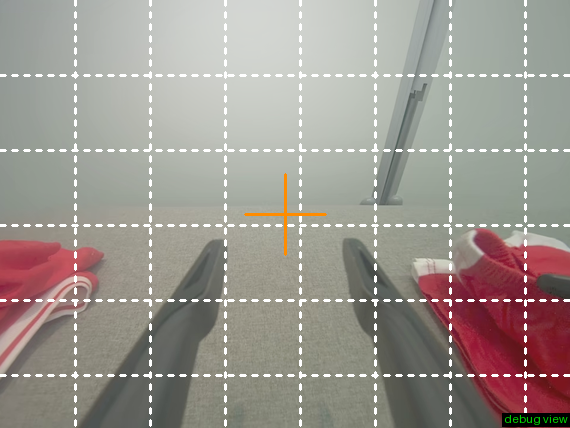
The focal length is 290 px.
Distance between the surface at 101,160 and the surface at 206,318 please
Approx. 0.619 meters

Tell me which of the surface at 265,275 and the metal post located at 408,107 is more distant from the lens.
The metal post located at 408,107

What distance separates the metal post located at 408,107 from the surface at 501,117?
Approx. 0.233 meters

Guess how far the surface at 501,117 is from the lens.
Approx. 0.664 meters

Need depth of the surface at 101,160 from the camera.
Approx. 0.579 meters

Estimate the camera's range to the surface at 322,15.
Approx. 0.522 meters

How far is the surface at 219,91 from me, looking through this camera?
Approx. 0.557 meters

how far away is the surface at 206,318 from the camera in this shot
Approx. 0.079 meters

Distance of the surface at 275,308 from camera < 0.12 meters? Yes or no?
No

